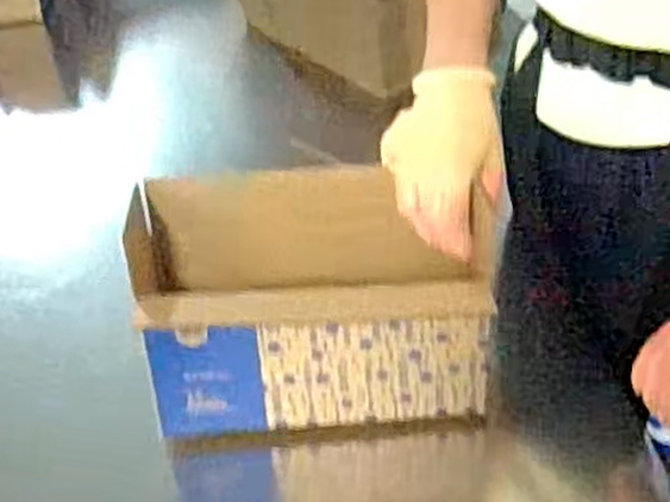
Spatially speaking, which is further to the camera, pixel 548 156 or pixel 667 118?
pixel 548 156

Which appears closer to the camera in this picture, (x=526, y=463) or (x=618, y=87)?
(x=618, y=87)

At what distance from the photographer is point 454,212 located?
0.663 meters

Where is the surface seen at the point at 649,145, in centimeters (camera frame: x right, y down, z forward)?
(22.5, -7.5, 64.9)

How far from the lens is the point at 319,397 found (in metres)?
0.688

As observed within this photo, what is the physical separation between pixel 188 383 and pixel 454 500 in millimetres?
239

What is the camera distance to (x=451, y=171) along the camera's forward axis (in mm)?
660

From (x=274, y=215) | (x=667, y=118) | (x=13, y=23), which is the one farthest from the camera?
(x=13, y=23)

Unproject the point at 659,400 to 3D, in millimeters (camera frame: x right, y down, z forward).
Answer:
(218, 100, 613)

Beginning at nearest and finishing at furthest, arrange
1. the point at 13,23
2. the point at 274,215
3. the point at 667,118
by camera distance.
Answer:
the point at 667,118, the point at 274,215, the point at 13,23

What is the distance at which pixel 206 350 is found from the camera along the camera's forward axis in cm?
66.2

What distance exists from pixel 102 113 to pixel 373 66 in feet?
1.146

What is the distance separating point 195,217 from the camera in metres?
0.713

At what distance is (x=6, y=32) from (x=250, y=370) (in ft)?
3.197

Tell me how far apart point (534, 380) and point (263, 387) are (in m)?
0.225

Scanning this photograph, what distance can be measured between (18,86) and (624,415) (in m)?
1.118

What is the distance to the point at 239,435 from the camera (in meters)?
0.711

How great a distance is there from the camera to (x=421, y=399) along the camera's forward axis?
2.259 ft

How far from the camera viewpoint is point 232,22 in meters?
1.461

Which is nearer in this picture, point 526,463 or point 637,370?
point 637,370

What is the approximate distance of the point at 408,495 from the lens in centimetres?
74.8

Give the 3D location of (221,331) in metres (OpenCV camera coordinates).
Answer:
(-0.077, 0.055, 0.656)

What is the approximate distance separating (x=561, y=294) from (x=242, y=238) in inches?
9.97
